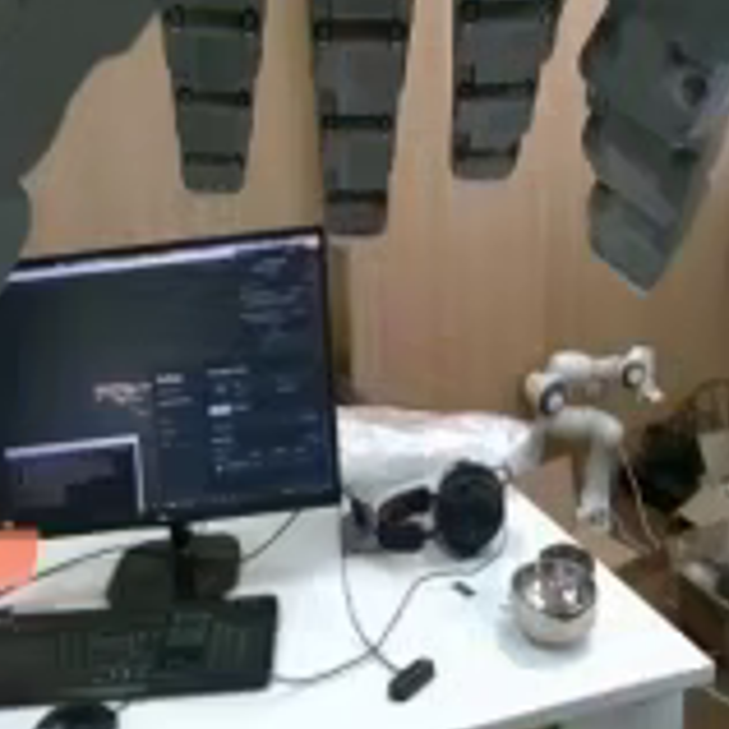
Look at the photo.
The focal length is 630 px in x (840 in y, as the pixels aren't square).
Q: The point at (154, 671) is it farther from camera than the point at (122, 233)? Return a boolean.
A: false
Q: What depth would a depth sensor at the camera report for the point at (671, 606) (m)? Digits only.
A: 2.16
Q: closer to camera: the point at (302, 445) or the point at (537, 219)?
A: point at (302, 445)
